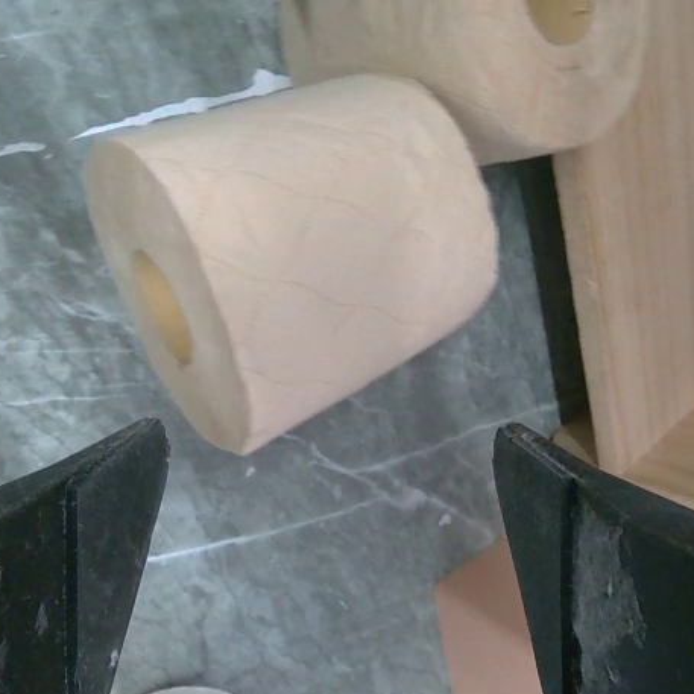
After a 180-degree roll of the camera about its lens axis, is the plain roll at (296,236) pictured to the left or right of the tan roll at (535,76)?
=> Right.
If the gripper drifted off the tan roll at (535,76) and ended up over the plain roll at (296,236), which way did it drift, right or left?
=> Left.
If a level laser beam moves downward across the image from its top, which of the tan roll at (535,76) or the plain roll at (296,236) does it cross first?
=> The tan roll.
